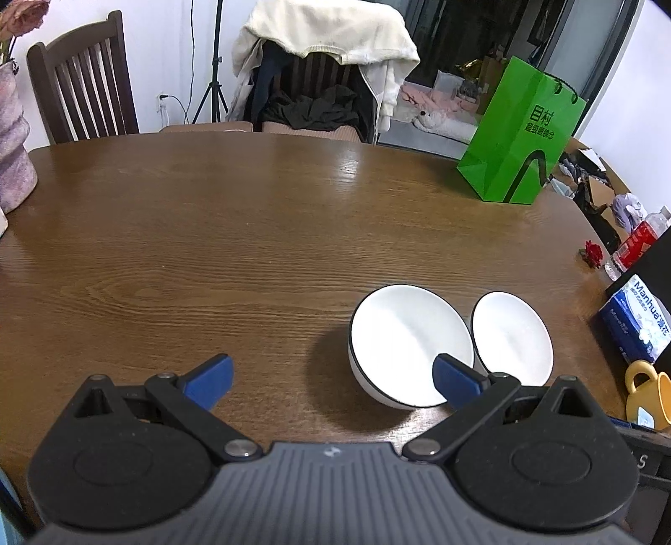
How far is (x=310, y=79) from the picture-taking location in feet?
3.56

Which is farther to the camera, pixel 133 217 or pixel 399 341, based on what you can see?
pixel 133 217

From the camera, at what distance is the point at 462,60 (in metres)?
2.99

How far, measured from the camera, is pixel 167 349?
273 mm

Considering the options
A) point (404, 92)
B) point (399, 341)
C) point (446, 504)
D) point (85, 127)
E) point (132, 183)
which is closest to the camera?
point (446, 504)

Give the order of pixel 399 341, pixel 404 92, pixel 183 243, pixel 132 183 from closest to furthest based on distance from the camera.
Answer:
pixel 399 341 < pixel 183 243 < pixel 132 183 < pixel 404 92

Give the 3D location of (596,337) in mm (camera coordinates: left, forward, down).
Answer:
(-470, 406, 103)

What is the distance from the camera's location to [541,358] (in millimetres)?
294

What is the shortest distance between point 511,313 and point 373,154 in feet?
1.26

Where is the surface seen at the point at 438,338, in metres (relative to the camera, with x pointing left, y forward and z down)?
(-0.107, 0.304, 0.060)

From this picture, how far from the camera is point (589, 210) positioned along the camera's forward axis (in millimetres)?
1105

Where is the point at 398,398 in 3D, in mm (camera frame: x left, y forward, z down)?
(-51, 229, 93)

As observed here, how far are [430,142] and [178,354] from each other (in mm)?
2699

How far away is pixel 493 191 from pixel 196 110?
1.57 m

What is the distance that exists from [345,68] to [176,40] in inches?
35.30

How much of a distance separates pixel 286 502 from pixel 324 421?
0.793 ft

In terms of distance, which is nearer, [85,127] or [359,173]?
[359,173]

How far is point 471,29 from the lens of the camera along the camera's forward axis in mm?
2626

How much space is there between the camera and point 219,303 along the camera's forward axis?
12.47 inches

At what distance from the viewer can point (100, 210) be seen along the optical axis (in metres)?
0.35

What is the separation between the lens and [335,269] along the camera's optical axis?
1.230 feet

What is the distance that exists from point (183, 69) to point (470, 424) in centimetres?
181.2

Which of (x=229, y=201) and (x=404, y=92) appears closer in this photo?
(x=229, y=201)
